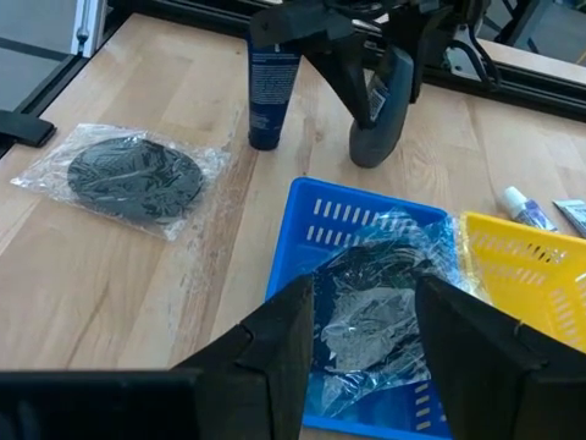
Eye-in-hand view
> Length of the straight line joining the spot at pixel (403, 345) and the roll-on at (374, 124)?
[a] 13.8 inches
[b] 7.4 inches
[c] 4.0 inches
b
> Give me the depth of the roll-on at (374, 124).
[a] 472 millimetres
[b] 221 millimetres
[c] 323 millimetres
c
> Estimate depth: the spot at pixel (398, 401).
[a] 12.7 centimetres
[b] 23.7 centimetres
b
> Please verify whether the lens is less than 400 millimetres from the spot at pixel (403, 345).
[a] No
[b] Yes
b
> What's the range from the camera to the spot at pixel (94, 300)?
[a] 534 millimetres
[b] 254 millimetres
b
